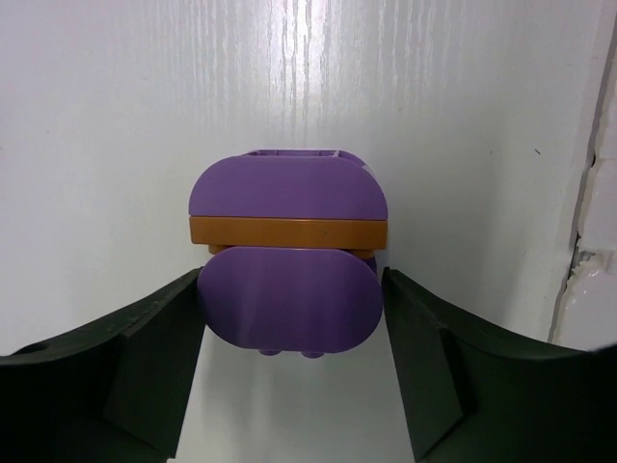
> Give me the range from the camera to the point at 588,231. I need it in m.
0.135 meters
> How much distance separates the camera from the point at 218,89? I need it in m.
0.139 meters
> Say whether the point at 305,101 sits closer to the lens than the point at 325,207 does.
No
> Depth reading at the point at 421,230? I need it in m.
0.146 meters
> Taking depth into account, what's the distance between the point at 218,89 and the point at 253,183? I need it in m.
0.048 meters
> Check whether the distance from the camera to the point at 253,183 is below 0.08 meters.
No
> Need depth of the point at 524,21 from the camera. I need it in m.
0.123 meters
